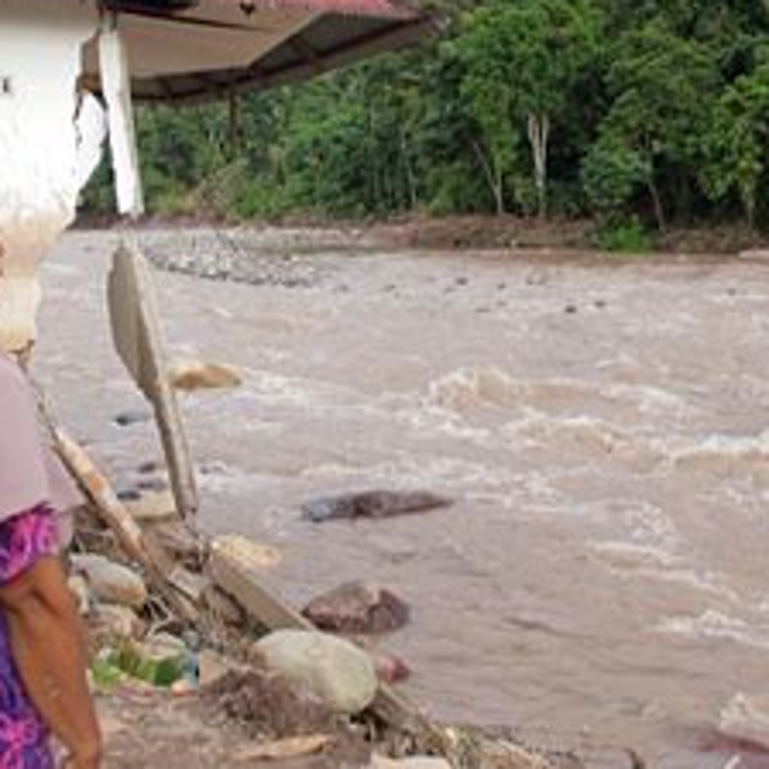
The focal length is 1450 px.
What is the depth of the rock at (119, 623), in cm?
577.3
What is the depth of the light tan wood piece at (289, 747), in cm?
439.1
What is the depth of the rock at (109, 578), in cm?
623.0
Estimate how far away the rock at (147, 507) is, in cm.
818.8
